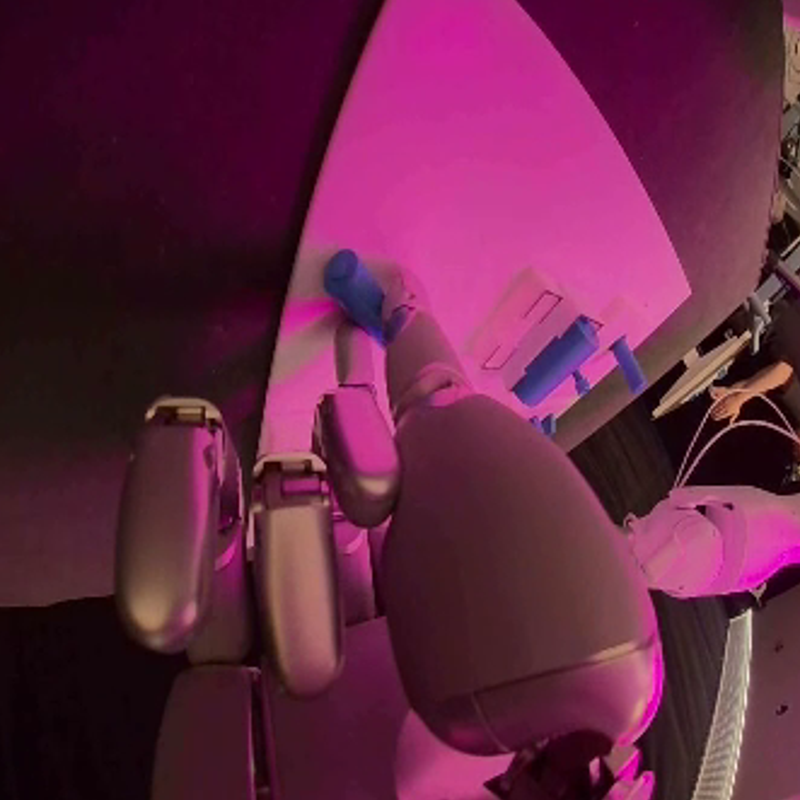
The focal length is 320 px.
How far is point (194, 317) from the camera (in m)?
0.098
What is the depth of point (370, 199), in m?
0.092
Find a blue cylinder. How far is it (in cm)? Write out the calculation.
Location: (344, 276)
Edges: (344, 310), (376, 281)
Span in the image = √((376 − 344)² + (310 − 281)²) = 43 px
Physical span ≈ 1.4 cm
Distance from the camera = focal length × physical span ÷ span in the image = 320 × 1.4 ÷ 43 = 10.4 cm
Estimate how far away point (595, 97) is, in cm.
8.8
